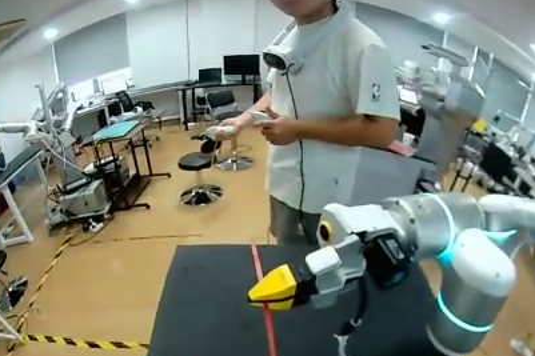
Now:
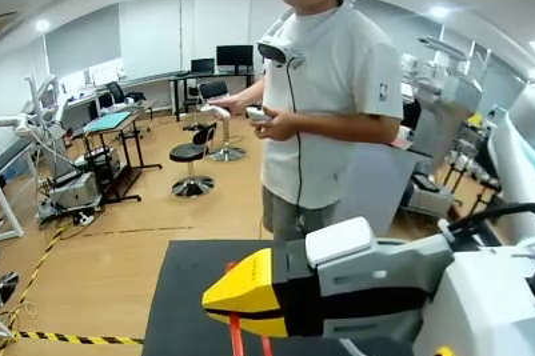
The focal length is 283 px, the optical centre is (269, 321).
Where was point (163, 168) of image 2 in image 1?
[172, 177]
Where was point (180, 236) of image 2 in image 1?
[188, 242]
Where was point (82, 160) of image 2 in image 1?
[91, 168]
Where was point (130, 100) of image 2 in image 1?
[138, 109]
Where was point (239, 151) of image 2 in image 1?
[247, 160]
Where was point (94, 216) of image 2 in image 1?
[103, 223]
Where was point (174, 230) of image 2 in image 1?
[182, 237]
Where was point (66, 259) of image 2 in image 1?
[75, 265]
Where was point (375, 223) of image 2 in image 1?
hidden
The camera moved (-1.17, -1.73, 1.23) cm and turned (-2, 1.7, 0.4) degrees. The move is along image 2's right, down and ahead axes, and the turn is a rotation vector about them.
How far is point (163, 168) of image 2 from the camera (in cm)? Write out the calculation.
Same point in image 1: (172, 177)
Lens distortion: too large to triangulate
Estimated depth ≈ 236.5 cm
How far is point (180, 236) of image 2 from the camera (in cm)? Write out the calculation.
Same point in image 1: (188, 242)
Lens distortion: too large to triangulate
Estimated depth ≈ 182.2 cm
